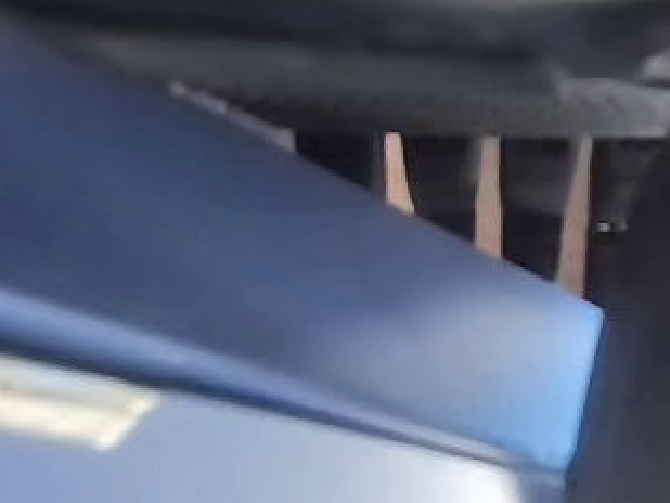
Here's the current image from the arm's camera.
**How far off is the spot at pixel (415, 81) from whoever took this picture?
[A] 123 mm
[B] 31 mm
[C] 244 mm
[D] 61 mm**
[D] 61 mm

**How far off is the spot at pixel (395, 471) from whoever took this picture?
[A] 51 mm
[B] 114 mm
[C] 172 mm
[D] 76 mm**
[D] 76 mm

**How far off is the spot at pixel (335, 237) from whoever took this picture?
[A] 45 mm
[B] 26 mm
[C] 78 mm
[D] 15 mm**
[C] 78 mm

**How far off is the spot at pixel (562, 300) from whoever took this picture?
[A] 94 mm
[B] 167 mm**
[A] 94 mm

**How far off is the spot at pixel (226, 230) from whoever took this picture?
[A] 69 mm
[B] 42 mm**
[A] 69 mm

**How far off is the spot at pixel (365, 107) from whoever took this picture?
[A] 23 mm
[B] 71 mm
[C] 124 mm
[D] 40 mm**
[B] 71 mm

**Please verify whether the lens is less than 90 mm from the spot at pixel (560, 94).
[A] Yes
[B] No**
[A] Yes

